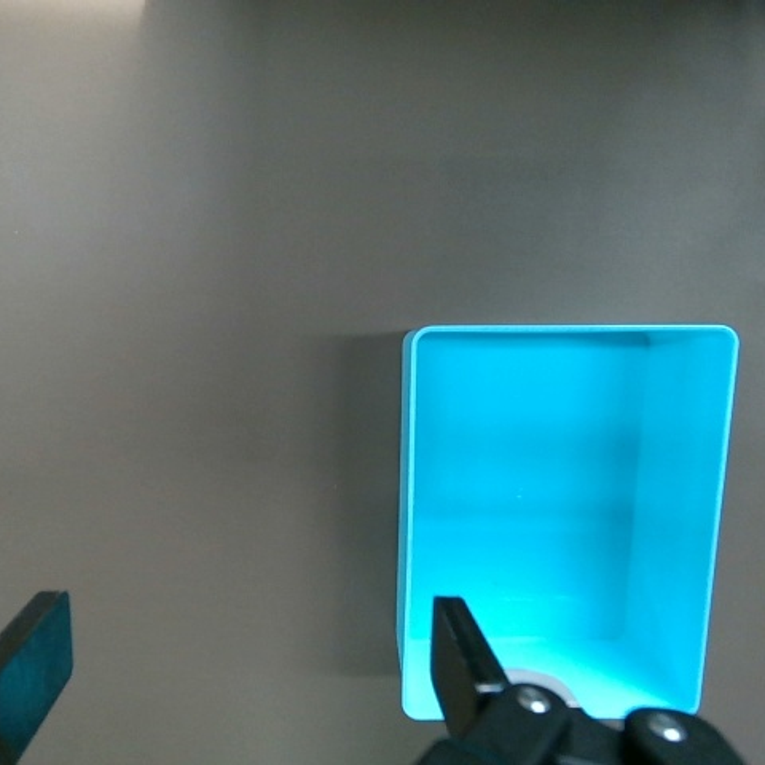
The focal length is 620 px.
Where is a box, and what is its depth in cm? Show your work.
Pixel: (408, 478)
Edge pixels: (399, 523), (719, 523)
Apparent size = 719 - 399 = 320 px
True size ≈ 25.2 cm
Depth = focal length * true size / apparent size = 620 * 25.2 / 320 = 48.8 cm
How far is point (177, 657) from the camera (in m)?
0.597
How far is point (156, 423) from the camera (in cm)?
56.6
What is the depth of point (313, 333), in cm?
55.2
